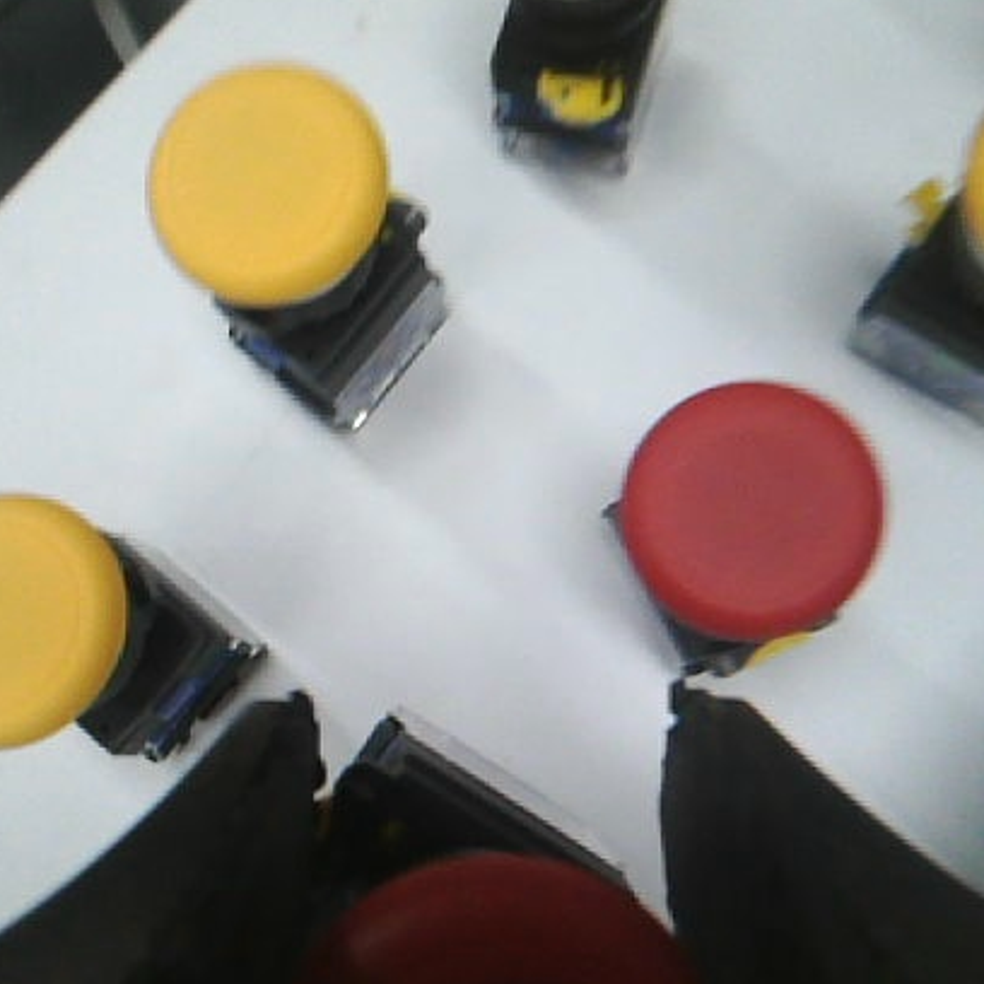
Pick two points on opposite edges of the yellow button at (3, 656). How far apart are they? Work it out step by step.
True span ≈ 3.7 cm
Edges: (3, 495), (3, 746)
Span in pixels = 746 - 495 = 251 px
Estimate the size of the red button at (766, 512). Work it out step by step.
True span ≈ 3.8 cm
Edges: (618, 512), (881, 512)
Span in pixels = 881 - 618 = 263 px
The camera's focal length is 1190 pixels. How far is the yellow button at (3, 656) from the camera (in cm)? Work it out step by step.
Depth = focal length * true span / span in pixels = 1190 * 3.7 / 251 = 17.5 cm
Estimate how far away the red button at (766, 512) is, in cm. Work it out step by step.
Depth = focal length * true span / span in pixels = 1190 * 3.8 / 263 = 17.2 cm
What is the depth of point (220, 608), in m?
0.249
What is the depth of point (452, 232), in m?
0.262
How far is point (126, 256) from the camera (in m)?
0.268
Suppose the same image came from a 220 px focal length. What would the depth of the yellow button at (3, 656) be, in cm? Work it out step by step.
Depth = focal length * true span / span in pixels = 220 * 3.7 / 251 = 3.2 cm
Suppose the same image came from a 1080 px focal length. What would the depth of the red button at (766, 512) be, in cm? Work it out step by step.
Depth = focal length * true span / span in pixels = 1080 * 3.8 / 263 = 15.6 cm
